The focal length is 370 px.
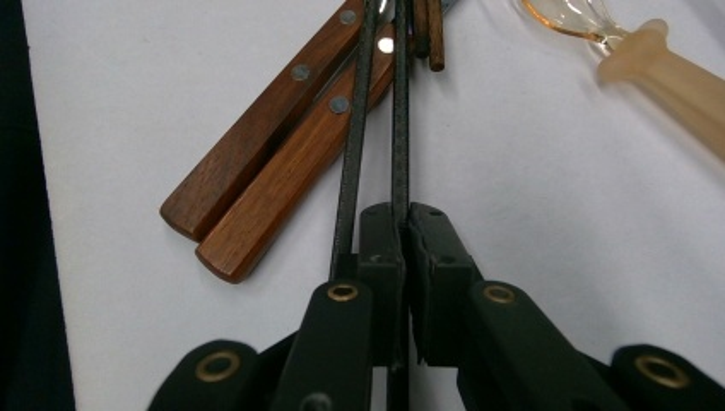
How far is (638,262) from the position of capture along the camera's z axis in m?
0.108

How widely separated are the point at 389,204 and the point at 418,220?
1.0 centimetres

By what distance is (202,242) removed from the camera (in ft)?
0.341

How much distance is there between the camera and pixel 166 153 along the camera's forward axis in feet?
0.404

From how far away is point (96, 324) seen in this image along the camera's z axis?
108mm

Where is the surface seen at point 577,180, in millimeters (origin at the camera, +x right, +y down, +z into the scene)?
(68, -8, 116)

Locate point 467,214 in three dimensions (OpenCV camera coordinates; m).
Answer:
(0.033, 0.002, 0.114)

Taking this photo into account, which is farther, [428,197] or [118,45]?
[118,45]

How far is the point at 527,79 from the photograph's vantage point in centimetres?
12.7

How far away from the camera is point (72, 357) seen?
0.106 m

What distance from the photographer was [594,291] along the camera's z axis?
106mm

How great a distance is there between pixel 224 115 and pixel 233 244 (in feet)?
0.160

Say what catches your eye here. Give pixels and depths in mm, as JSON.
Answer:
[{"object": "thin black chopstick", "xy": [399, 129], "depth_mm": 109}]

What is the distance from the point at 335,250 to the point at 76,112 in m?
0.109

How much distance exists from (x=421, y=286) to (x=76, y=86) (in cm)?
14.0

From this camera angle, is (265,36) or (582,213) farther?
(265,36)

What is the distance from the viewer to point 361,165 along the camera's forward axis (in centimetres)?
11.1
